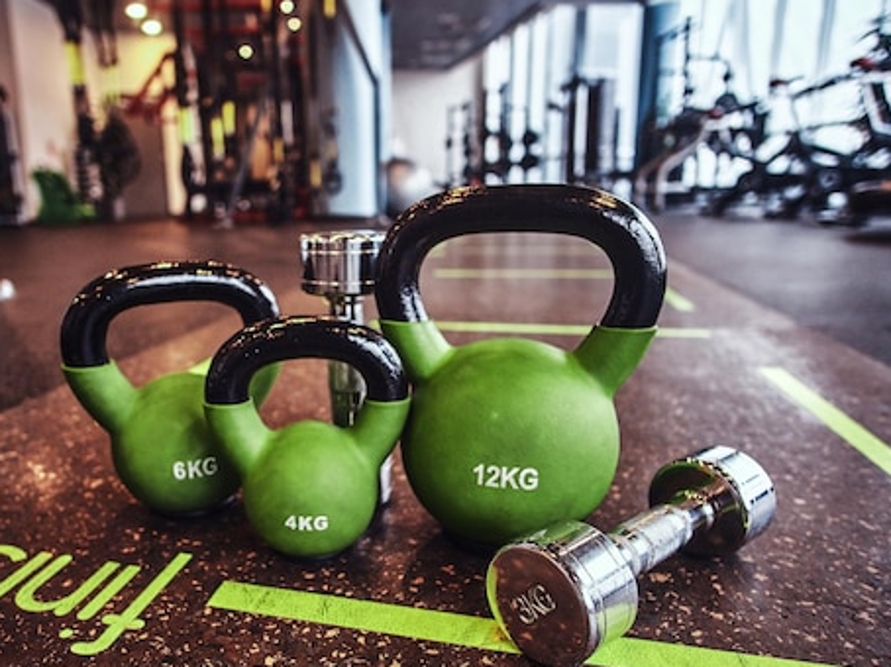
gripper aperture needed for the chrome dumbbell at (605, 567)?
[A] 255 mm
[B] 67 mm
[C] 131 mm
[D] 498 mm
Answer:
[B]
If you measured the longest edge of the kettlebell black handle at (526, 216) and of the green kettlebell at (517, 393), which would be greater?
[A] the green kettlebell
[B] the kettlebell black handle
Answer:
[A]
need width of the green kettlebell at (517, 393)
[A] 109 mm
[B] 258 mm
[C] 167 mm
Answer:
[C]
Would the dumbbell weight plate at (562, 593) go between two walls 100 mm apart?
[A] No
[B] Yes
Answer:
[B]
